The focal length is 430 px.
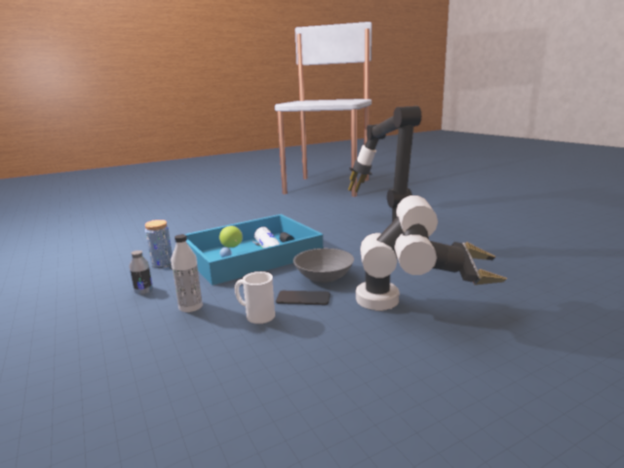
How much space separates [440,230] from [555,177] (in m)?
1.205

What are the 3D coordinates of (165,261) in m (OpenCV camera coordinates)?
(-0.483, 0.091, 1.413)

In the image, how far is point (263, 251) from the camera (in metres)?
1.343

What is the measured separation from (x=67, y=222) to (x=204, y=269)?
1.021m

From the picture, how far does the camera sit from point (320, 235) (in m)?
1.446

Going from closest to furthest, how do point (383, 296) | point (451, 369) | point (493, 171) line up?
1. point (451, 369)
2. point (383, 296)
3. point (493, 171)

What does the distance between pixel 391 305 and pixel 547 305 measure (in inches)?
15.61

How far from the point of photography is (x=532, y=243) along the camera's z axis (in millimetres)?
1503

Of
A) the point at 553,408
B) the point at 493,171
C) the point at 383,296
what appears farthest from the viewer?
the point at 493,171

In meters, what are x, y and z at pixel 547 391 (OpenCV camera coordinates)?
(0.438, 0.293, 0.799)

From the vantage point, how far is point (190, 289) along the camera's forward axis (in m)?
1.116

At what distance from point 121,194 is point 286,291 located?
1.644 meters

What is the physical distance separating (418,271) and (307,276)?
0.358 metres

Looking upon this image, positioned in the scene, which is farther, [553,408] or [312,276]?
[312,276]

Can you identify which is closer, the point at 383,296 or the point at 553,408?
the point at 553,408

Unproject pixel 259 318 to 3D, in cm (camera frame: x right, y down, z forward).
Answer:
(-12.9, 20.9, 106.1)

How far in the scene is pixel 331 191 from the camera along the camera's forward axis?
2324 millimetres

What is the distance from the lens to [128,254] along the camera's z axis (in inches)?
60.74

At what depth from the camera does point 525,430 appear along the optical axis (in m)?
0.713

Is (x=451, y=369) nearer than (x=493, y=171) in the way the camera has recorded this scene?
Yes

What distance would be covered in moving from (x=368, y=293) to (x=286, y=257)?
14.56 inches

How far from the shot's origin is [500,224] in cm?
170.2

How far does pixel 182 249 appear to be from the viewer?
1.091 metres
